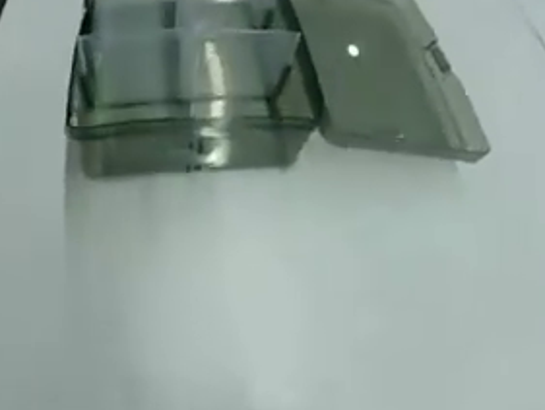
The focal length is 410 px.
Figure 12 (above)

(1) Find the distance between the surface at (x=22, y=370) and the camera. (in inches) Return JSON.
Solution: {"estimate_in": 5.9}
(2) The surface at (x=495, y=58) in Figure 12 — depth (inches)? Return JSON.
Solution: {"estimate_in": 13.7}
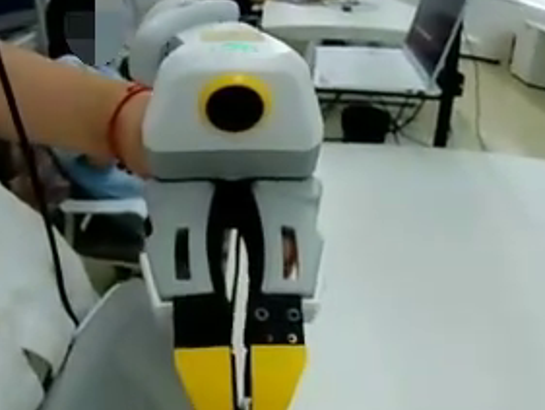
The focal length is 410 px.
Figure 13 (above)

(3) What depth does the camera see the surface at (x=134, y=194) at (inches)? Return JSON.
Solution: {"estimate_in": 39.3}
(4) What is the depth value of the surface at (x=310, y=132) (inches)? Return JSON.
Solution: {"estimate_in": 6.8}
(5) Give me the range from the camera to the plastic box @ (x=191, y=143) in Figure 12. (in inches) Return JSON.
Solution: {"estimate_in": 7.3}
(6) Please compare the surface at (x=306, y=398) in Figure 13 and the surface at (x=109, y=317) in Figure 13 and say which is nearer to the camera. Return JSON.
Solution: {"estimate": "surface at (x=109, y=317) in Figure 13"}
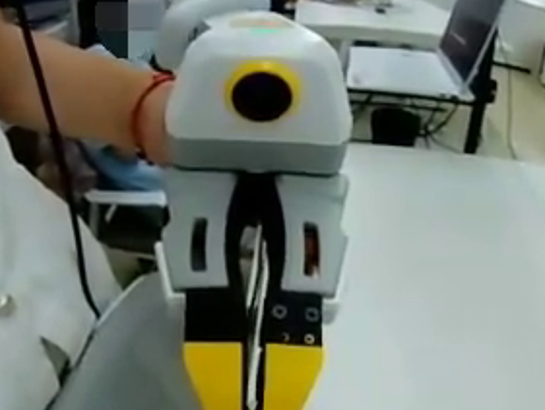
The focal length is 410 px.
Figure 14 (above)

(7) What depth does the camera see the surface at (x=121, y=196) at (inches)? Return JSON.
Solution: {"estimate_in": 39.5}
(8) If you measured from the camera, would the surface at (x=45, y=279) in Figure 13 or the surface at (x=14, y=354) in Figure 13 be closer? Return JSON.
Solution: {"estimate": "surface at (x=14, y=354) in Figure 13"}
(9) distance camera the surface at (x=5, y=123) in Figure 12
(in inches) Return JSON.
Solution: {"estimate_in": 8.0}
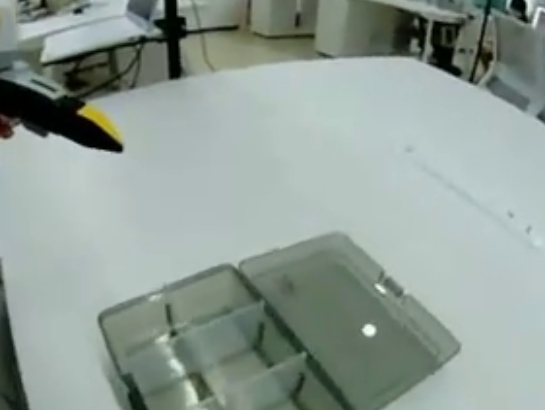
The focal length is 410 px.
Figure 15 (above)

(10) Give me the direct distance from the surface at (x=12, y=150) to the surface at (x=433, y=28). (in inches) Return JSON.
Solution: {"estimate_in": 162.2}
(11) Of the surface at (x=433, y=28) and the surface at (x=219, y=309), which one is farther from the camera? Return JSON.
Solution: {"estimate": "surface at (x=433, y=28)"}
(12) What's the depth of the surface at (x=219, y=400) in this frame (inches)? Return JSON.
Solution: {"estimate_in": 9.0}
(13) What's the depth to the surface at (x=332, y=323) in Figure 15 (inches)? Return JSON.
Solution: {"estimate_in": 12.1}
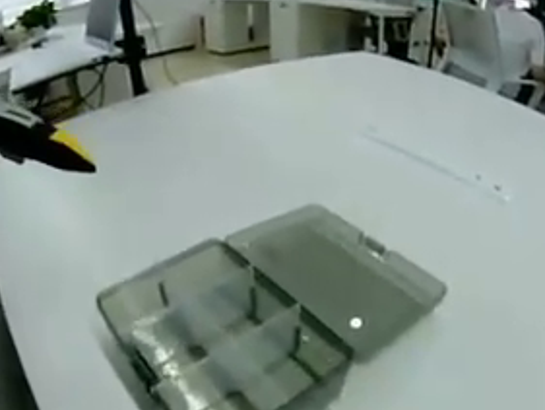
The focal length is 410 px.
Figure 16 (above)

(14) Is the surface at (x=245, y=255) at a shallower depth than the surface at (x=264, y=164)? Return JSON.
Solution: {"estimate": true}
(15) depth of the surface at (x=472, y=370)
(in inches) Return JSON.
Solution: {"estimate_in": 11.0}
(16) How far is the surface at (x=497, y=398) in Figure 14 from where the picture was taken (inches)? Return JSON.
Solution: {"estimate_in": 13.8}
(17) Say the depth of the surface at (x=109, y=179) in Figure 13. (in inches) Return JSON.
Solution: {"estimate_in": 39.3}
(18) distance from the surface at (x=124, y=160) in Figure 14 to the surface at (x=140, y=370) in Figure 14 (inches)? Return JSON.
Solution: {"estimate_in": 31.7}
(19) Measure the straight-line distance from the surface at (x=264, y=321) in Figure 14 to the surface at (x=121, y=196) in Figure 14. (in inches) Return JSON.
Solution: {"estimate_in": 37.2}
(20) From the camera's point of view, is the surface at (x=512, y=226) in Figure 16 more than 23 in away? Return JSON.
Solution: {"estimate": false}
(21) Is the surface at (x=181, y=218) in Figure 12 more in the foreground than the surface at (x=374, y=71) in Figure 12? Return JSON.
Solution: {"estimate": true}
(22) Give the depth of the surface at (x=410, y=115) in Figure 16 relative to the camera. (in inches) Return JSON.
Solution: {"estimate_in": 30.2}
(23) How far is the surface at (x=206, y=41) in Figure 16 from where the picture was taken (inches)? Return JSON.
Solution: {"estimate_in": 195.4}
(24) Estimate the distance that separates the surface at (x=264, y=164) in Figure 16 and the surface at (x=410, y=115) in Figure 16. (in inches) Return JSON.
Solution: {"estimate_in": 14.4}
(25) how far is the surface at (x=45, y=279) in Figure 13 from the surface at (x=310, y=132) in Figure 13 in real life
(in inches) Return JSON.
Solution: {"estimate_in": 7.8}
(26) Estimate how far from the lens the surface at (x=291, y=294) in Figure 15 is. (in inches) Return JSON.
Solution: {"estimate_in": 12.9}
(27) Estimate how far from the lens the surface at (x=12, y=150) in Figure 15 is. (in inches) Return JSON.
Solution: {"estimate_in": 24.0}
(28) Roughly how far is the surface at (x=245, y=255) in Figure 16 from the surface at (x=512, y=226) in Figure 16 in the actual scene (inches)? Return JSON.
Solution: {"estimate_in": 13.5}
